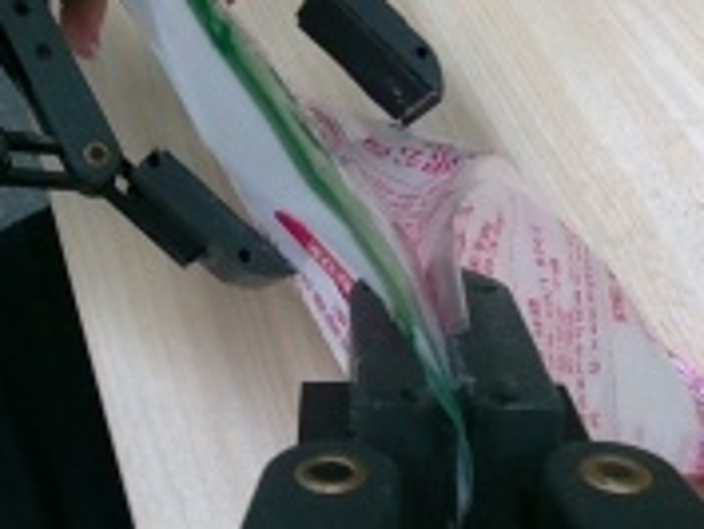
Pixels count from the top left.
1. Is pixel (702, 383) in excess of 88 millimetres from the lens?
yes
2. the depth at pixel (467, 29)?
281 millimetres
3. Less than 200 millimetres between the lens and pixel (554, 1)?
no
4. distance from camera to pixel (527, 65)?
272 millimetres
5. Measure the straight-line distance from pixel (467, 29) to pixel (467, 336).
207 millimetres
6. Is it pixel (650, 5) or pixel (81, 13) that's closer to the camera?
pixel (81, 13)
